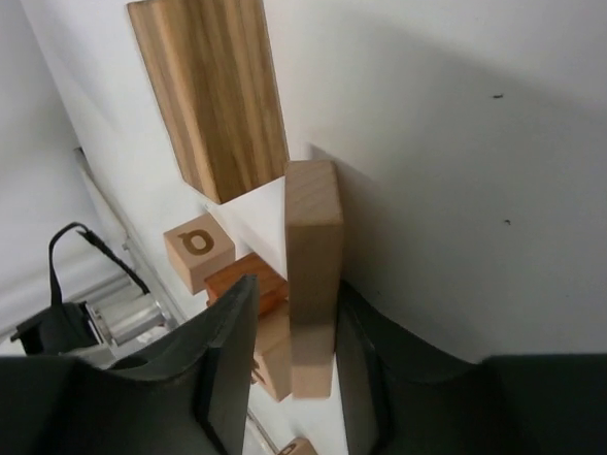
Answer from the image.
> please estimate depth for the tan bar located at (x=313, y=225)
10 cm
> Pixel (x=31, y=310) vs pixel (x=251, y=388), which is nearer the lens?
Pixel (x=251, y=388)
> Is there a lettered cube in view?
Yes
